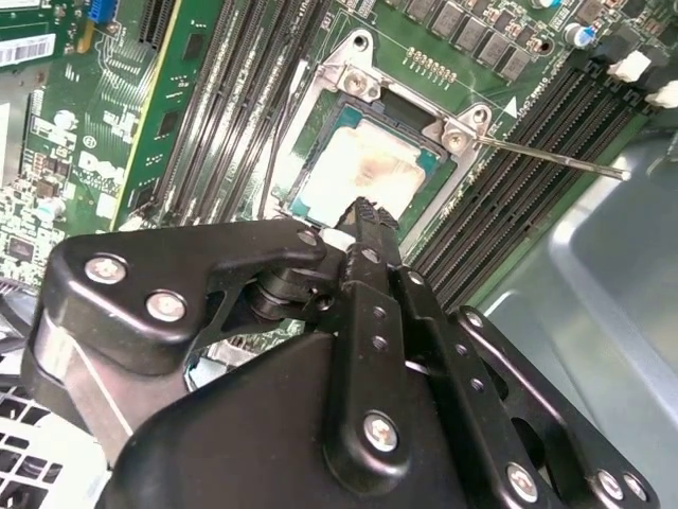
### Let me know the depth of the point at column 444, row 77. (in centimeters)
16.1

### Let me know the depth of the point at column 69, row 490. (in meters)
0.219

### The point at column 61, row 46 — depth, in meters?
0.135

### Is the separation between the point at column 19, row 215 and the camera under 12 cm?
no

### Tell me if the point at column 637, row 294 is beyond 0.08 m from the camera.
yes

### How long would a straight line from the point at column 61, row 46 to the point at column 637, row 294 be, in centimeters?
21.5

